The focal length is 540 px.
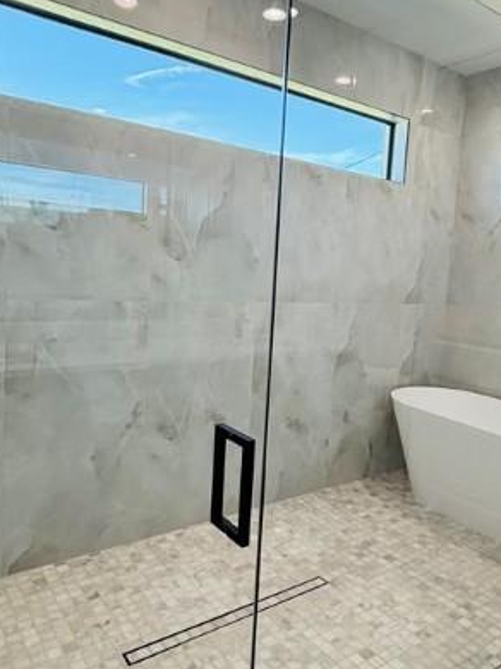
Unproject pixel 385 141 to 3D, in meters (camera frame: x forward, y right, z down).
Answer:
(3.04, 0.80, -1.13)

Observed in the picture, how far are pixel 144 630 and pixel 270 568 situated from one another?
601 millimetres

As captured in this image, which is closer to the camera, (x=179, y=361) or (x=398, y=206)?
(x=179, y=361)

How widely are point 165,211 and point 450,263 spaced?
1838 mm

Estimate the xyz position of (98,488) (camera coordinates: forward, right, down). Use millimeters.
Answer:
(2449, -638, 658)

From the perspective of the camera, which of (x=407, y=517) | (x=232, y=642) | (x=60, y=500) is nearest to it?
(x=232, y=642)

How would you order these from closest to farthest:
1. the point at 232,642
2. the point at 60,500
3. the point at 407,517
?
the point at 232,642 < the point at 60,500 < the point at 407,517

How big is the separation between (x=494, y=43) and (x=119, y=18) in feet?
6.40

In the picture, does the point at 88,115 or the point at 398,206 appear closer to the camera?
the point at 88,115

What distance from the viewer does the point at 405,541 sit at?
2600 mm

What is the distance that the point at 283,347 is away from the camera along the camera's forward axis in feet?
9.50

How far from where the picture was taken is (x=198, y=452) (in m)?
2.65

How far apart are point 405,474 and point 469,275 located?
1.27 meters

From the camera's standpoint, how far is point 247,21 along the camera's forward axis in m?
2.48

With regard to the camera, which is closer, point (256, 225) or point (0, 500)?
point (0, 500)

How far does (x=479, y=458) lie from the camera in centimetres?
258

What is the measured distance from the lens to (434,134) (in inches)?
124

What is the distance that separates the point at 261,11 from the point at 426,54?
1.08m

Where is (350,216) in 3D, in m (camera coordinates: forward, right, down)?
(2.98, 0.58, -0.66)

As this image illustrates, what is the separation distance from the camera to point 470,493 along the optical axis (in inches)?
104

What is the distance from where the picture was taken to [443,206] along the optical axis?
3.22 metres

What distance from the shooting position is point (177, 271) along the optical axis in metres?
2.50

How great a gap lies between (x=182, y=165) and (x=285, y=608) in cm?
188
